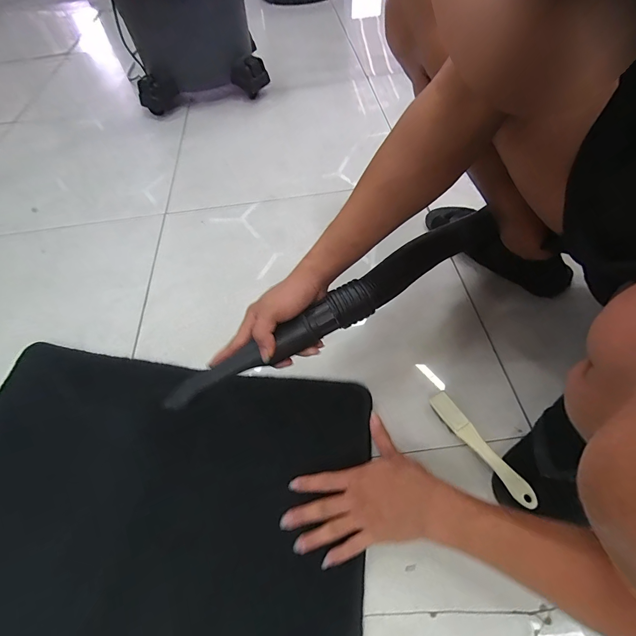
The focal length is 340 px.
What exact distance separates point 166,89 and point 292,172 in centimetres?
48.4

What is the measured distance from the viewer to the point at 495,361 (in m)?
0.533

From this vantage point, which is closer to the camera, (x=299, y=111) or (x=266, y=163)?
(x=266, y=163)

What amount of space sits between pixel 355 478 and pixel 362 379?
0.521ft

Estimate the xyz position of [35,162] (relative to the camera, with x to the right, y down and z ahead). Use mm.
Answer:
(-837, -460, 1003)

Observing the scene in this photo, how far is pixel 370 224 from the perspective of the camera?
1.283ft

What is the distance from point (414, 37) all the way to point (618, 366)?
0.435 meters

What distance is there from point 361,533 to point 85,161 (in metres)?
1.260

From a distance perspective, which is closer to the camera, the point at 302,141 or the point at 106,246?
the point at 106,246

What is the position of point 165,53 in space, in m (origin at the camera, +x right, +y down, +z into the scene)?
(-0.424, -0.733, 0.939)

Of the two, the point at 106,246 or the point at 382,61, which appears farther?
the point at 382,61

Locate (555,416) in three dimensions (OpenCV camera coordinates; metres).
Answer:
(0.308, 0.128, 0.440)

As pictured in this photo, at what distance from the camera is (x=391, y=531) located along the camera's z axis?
365 mm

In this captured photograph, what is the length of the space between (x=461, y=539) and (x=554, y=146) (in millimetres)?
442

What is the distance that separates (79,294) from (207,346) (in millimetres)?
306

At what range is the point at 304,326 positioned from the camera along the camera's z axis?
0.423 metres

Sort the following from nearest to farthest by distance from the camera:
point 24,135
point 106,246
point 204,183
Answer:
point 106,246 → point 204,183 → point 24,135

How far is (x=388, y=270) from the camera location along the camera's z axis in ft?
1.455

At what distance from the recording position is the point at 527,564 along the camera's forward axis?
0.280 metres

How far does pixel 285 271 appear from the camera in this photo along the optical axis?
0.692 metres

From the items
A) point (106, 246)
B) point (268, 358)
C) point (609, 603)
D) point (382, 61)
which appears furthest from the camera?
point (382, 61)

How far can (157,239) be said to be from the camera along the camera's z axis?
0.762 m

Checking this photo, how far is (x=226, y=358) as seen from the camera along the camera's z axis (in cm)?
42.9
